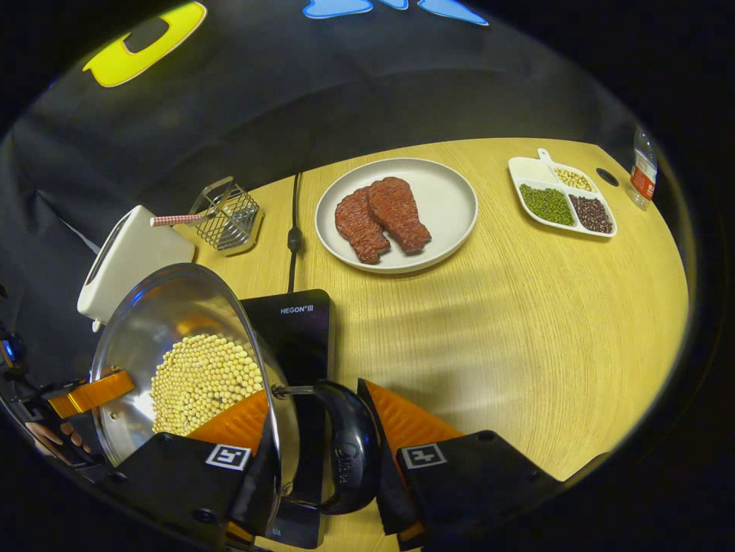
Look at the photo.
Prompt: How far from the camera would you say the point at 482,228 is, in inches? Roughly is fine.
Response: 11 inches

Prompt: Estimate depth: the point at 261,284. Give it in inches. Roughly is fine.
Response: 12 inches

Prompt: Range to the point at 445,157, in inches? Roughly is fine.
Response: 14 inches

